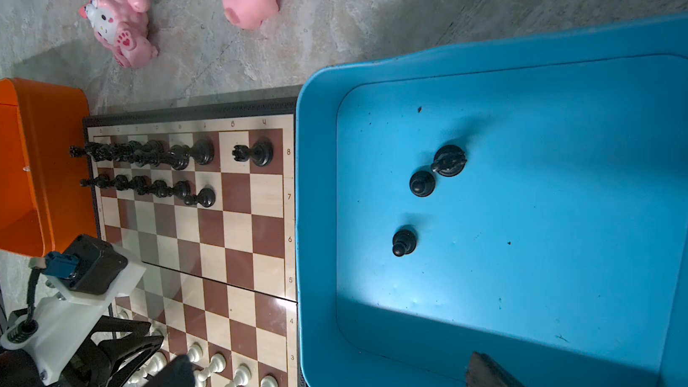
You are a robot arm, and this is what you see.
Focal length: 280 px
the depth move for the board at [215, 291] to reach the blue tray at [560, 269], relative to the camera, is closer
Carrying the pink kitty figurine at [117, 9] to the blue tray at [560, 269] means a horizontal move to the right in the frame.
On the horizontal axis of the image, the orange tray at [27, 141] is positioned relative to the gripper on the left.
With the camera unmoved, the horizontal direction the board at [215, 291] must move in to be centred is right.
